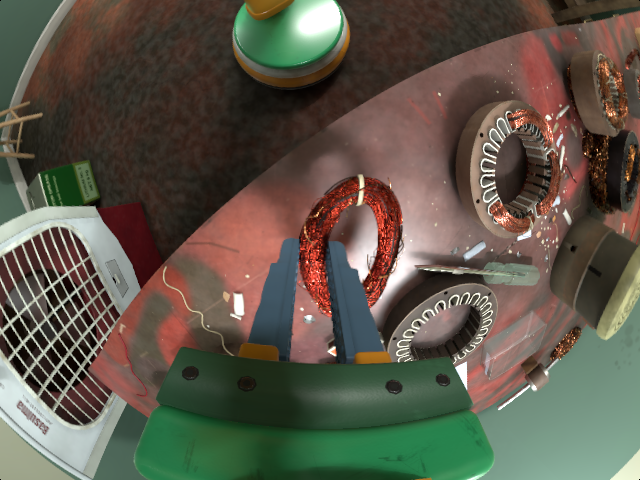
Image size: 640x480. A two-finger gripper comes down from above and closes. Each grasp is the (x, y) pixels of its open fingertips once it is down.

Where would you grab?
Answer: [[491, 241], [502, 191]]

